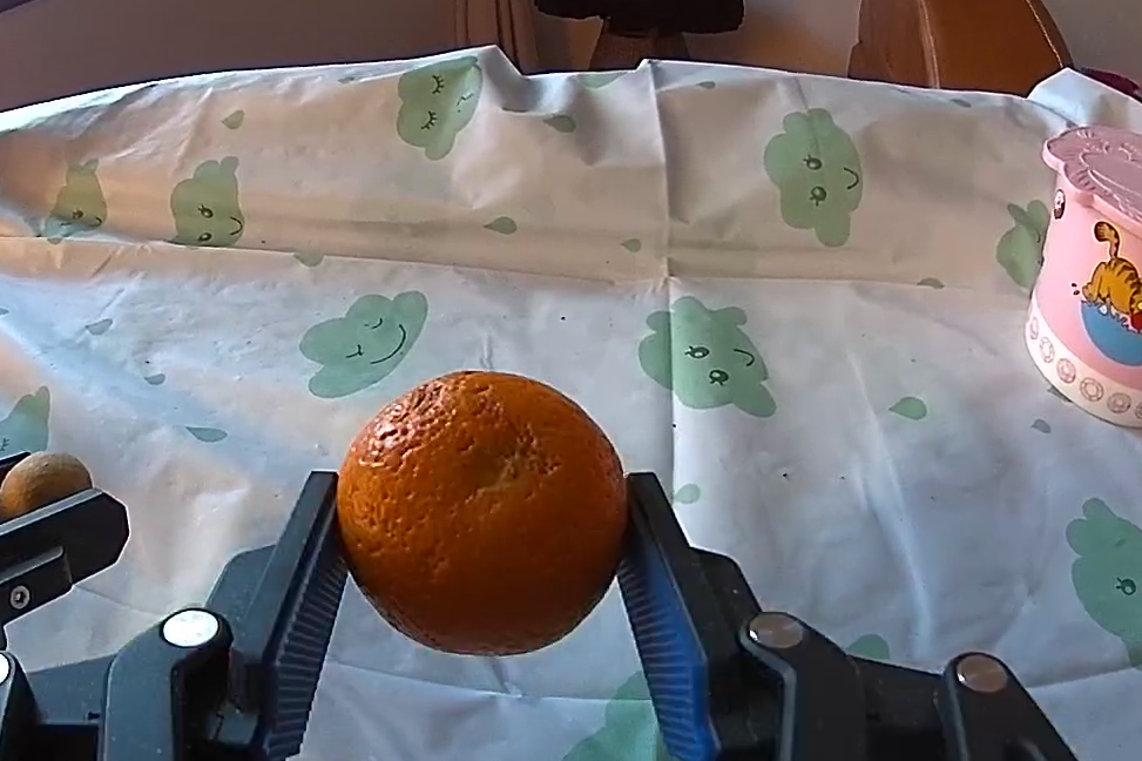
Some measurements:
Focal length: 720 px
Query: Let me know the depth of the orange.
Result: 10 centimeters
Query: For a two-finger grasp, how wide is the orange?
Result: 4 centimeters
